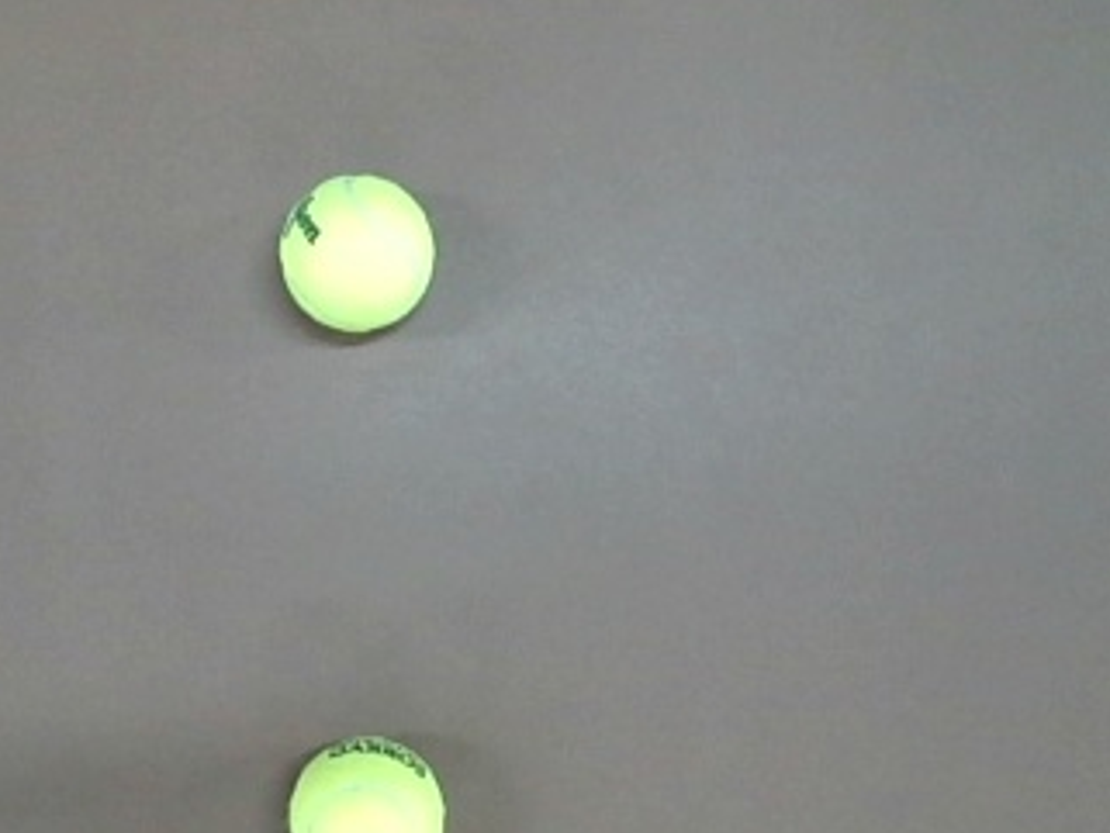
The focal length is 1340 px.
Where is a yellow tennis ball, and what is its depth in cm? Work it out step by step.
Pixel: (354, 240)
Opposite edges: (357, 178), (357, 333)
Size in pixels = 333 - 178 = 155 px
Actual size ≈ 6.6 cm
Depth = focal length · actual size / size in pixels = 1340 · 6.6 / 155 = 57.1 cm
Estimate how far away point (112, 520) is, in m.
0.62
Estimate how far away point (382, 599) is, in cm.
62.0
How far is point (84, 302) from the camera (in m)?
0.62
